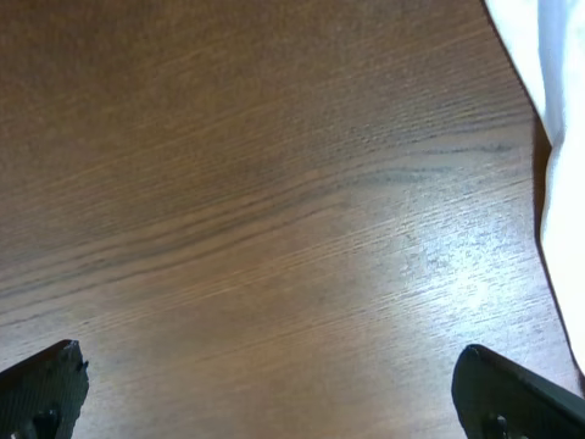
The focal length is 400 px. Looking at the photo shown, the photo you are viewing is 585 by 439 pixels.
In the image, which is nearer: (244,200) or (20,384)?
(20,384)

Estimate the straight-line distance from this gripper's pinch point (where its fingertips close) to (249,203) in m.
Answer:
0.137

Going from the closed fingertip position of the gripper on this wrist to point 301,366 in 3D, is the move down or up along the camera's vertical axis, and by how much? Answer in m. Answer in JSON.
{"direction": "down", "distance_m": 0.065}

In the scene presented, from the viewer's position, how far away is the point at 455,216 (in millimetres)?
238

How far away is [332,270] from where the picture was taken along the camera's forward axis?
0.798 ft

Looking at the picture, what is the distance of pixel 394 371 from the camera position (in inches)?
10.91

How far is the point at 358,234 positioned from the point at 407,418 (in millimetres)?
157

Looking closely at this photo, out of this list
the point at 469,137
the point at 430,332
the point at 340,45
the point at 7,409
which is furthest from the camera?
the point at 430,332

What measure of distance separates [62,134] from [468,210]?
0.230 meters

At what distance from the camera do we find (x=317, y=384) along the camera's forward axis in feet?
0.905

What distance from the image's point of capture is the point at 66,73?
0.190m

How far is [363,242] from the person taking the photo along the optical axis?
0.782 feet

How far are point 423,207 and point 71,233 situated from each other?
204 mm

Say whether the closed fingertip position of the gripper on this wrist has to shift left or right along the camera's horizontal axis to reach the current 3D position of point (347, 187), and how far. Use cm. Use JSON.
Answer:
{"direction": "right", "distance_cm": 3.7}

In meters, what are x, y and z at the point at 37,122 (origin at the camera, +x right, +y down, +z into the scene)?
(-0.133, -0.050, 0.196)

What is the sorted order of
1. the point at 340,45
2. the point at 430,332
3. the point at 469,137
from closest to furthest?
the point at 340,45
the point at 469,137
the point at 430,332

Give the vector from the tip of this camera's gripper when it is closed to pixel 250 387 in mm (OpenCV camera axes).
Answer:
(-23, 81, 176)

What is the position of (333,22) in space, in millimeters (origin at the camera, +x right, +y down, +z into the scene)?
(20, -96, 194)

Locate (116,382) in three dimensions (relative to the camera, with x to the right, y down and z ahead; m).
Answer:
(-0.119, 0.110, 0.260)

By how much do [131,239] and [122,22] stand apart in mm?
114

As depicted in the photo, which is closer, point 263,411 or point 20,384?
point 20,384

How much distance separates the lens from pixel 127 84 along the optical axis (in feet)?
0.638

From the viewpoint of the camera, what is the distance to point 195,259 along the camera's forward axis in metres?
0.232

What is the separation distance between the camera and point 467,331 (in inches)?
10.63

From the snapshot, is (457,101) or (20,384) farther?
(457,101)

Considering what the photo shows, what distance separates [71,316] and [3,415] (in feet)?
0.649

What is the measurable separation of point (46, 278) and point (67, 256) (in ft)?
0.069
